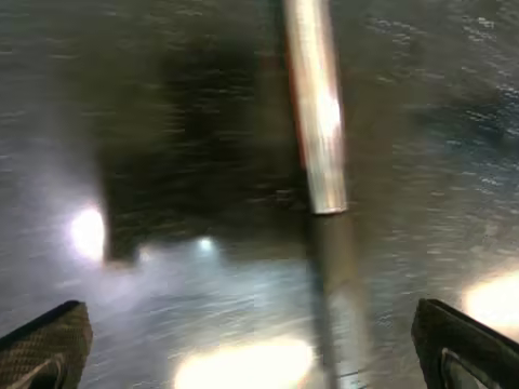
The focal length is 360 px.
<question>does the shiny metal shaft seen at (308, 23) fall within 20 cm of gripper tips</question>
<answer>yes</answer>
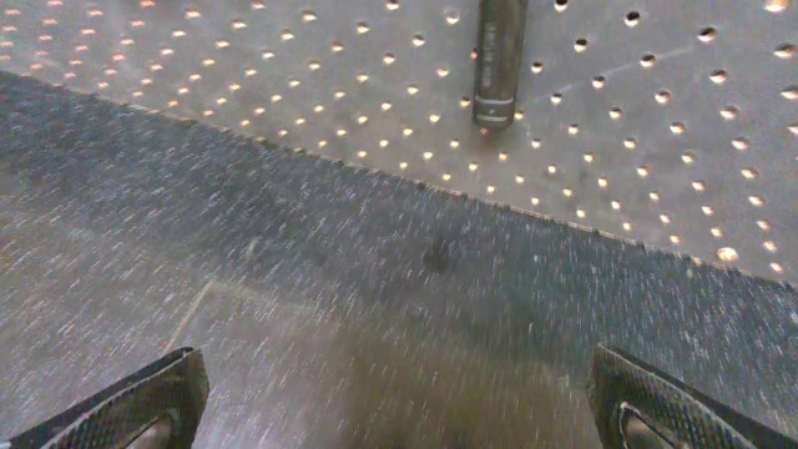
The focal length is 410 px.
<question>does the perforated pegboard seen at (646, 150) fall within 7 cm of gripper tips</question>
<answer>no</answer>
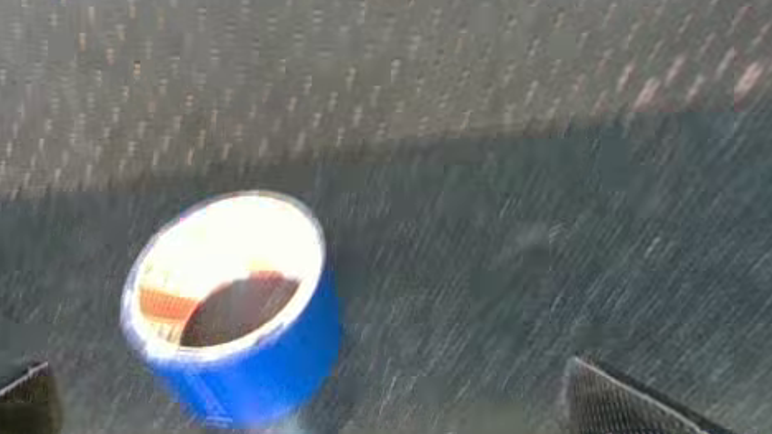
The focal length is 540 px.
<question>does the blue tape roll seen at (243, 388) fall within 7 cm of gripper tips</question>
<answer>no</answer>
